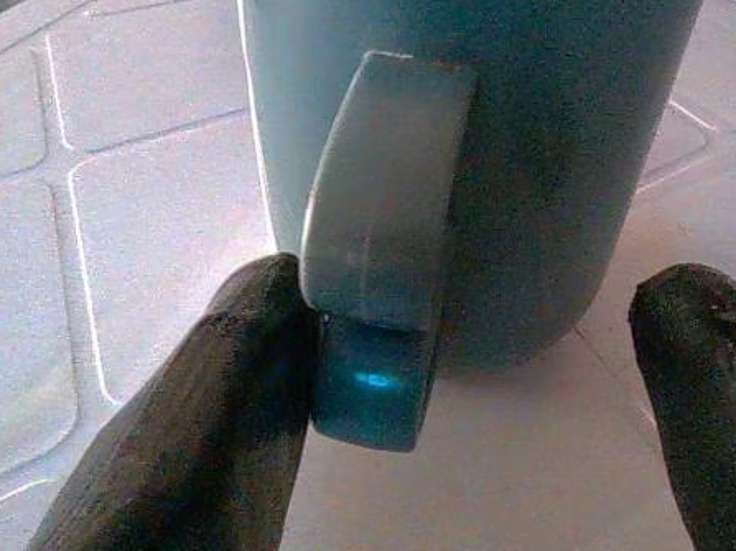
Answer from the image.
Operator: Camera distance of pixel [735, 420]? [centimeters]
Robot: 6.7
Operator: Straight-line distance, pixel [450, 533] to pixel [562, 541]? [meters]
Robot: 0.020
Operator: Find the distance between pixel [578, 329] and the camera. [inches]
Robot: 6.0
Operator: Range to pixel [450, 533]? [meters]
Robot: 0.118
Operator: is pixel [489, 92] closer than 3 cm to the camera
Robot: no
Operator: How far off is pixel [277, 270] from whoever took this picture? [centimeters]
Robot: 9.3
